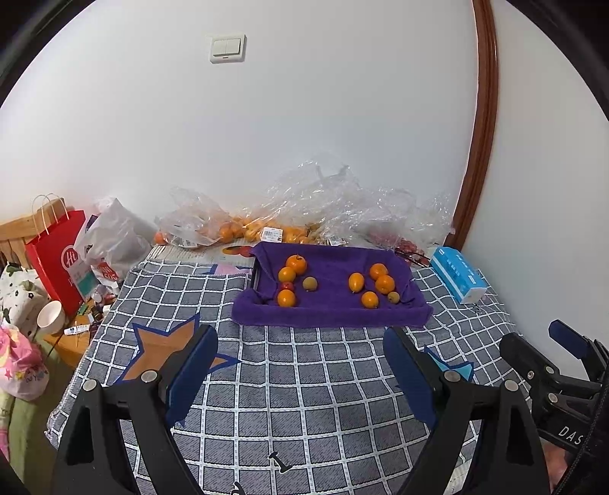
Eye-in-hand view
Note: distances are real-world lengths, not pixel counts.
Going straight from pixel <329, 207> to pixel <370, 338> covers 13.5 inches.
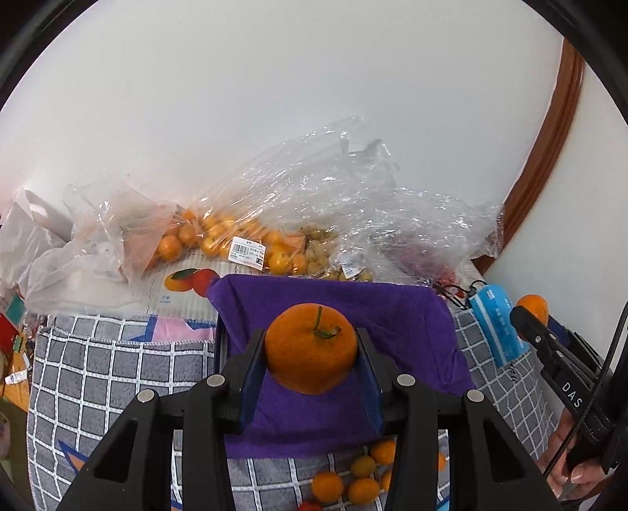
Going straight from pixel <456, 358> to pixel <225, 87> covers 19.8 inches.
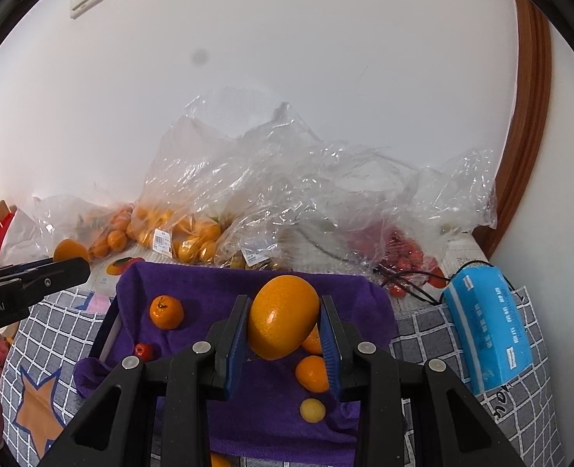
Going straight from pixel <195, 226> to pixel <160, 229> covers 2.5 inches.
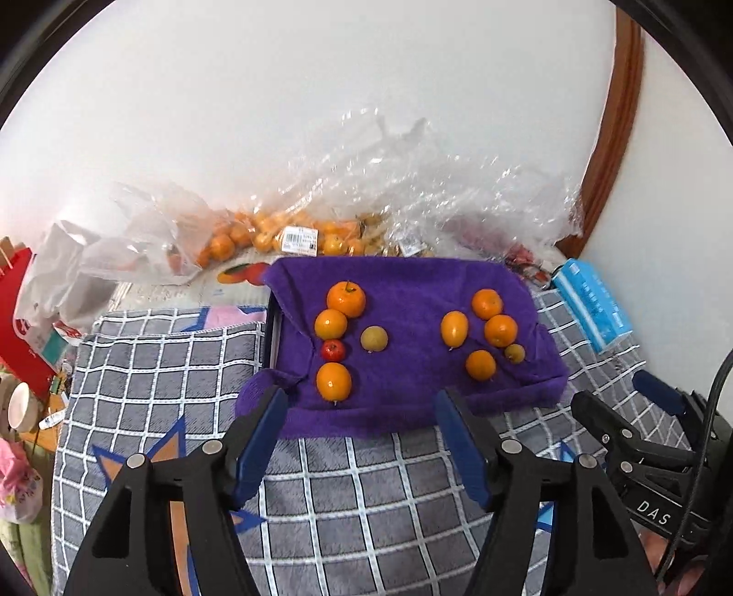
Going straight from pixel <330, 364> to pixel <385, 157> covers 12.0 inches.
